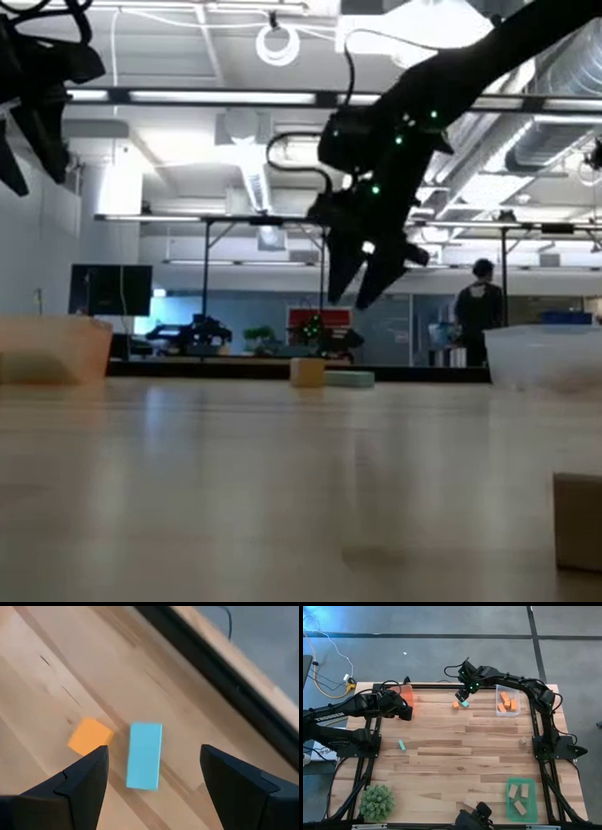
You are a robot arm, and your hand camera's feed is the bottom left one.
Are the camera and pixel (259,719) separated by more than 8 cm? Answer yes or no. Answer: yes
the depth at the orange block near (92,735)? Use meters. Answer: 0.175 m
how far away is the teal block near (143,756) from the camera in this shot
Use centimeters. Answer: 18.7 cm
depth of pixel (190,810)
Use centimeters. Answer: 19.7 cm
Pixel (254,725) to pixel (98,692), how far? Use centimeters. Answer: 15.8 cm
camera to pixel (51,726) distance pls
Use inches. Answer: 8.1 in
